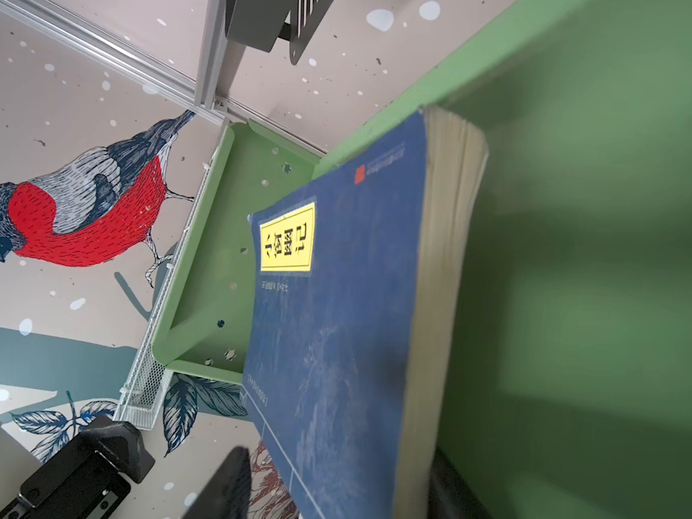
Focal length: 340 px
Which has more distance from the camera: the yellow label near (288, 239) or the point at (373, 76)? The point at (373, 76).
Need depth of the point at (616, 87) from the camera. Around 9.5 cm.
How much distance lies between the point at (191, 267) and the yellow label near (288, 239), point to point? Around 12.5 cm.
Depth-wise, the point at (191, 267) or the point at (418, 64): which comes first? The point at (191, 267).
In this picture, how far from the camera is the point at (207, 433)? Around 65.4 cm.
